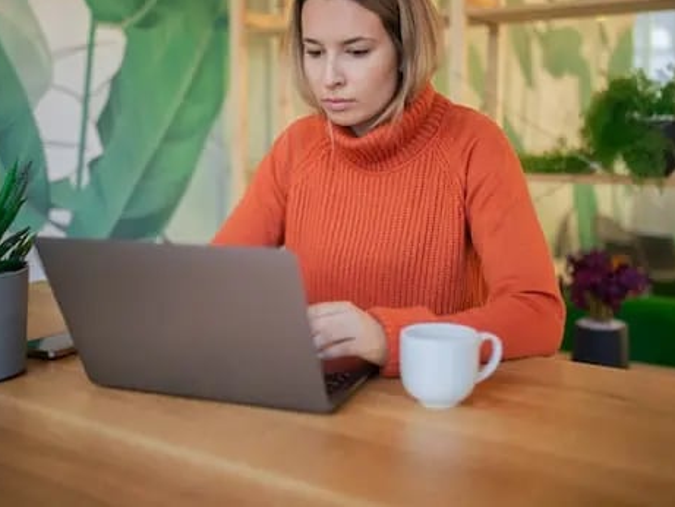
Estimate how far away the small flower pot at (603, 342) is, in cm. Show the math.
Edges: (573, 342), (628, 342)
True size: about 16.7 cm
Size in pixels = 628 - 573 = 55 px
Focal length: about 790 px
Distance from the camera = focal length * true size / size in pixels = 790 * 16.7 / 55 = 239.9 cm
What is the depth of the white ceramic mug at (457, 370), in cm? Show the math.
Edges: (399, 360), (501, 360)
True size: about 10.2 cm
Size in pixels = 501 - 399 = 102 px
Distance from the camera = focal length * true size / size in pixels = 790 * 10.2 / 102 = 79.0 cm
